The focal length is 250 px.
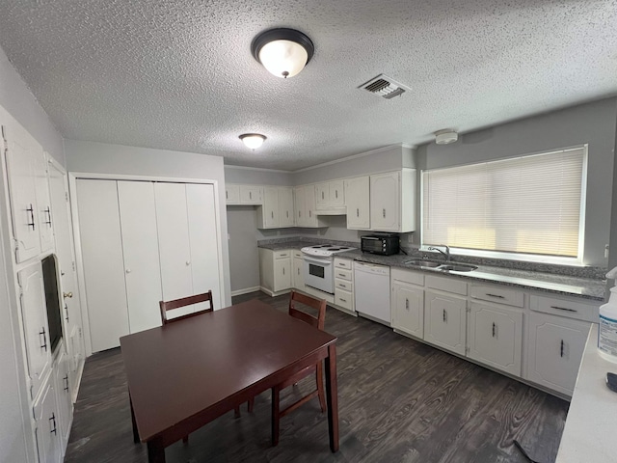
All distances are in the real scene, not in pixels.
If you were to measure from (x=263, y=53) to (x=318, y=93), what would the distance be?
648 mm

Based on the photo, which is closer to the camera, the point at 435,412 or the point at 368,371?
the point at 435,412

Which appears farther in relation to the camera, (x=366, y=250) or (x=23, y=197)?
(x=366, y=250)

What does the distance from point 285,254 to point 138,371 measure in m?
3.51

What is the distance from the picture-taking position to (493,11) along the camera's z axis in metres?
1.10

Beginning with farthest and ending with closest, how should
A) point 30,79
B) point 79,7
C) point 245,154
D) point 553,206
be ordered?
1. point 245,154
2. point 553,206
3. point 30,79
4. point 79,7

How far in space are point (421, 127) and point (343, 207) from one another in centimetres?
181

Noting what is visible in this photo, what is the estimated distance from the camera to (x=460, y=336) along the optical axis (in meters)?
2.53

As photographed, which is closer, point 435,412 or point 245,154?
point 435,412

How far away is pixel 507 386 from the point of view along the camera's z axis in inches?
86.0

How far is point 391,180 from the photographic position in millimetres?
3447

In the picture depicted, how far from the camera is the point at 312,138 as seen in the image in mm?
2939

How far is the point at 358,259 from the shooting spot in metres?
3.54

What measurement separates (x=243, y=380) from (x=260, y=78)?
173cm

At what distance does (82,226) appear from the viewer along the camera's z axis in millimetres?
2805

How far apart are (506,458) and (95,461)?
8.55 ft

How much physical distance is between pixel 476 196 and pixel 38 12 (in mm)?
3706

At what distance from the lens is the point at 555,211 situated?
2.43 metres

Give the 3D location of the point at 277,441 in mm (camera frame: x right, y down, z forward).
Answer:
(-208, 1394, 1667)

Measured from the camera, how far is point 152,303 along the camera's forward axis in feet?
10.6

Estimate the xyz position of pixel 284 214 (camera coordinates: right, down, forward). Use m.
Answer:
(-0.49, -0.35, 5.22)

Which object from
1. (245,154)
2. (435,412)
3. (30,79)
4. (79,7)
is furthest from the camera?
(245,154)

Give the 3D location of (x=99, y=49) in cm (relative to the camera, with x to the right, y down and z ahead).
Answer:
(-106, -92, 127)
